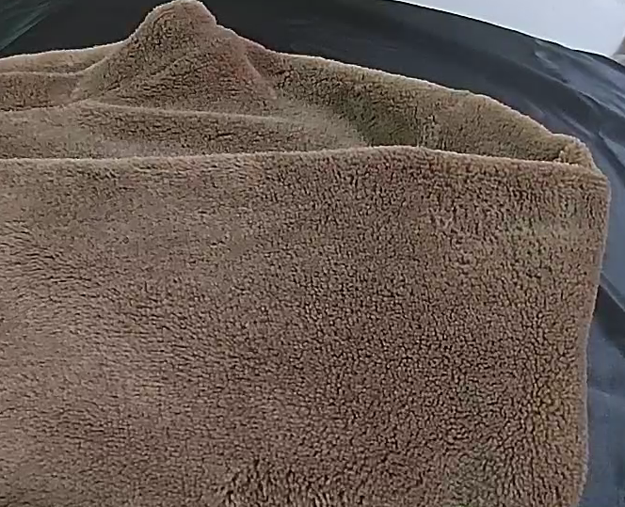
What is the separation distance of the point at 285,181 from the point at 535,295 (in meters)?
0.073

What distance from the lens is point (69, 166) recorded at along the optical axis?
16.0 cm

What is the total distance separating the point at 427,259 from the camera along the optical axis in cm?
14.7

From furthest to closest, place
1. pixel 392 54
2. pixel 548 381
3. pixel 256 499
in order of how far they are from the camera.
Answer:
pixel 392 54 > pixel 548 381 > pixel 256 499

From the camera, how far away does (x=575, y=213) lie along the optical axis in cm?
15.9

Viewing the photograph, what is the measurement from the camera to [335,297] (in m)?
0.139

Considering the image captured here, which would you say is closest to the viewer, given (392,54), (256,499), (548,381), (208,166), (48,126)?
(256,499)

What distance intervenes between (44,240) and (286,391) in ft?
0.252

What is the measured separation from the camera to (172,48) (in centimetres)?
22.5

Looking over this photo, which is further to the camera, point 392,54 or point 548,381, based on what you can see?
point 392,54

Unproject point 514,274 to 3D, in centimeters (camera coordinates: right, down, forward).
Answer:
(5.3, 0.4, 14.6)

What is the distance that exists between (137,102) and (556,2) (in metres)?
1.497

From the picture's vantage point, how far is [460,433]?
4.82 inches

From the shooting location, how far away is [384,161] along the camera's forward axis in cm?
16.3

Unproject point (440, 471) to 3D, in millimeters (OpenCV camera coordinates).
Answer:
(29, 45, 117)

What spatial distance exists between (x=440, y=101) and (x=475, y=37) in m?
0.210

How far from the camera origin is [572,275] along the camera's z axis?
0.482ft

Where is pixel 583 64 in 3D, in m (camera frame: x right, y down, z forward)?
(0.214, -0.153, 0.404)

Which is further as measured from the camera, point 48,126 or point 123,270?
point 48,126

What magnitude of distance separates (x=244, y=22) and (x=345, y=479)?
11.99 inches

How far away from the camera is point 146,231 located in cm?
14.8

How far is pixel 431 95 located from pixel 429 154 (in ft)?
0.214

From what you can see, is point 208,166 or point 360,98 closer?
point 208,166
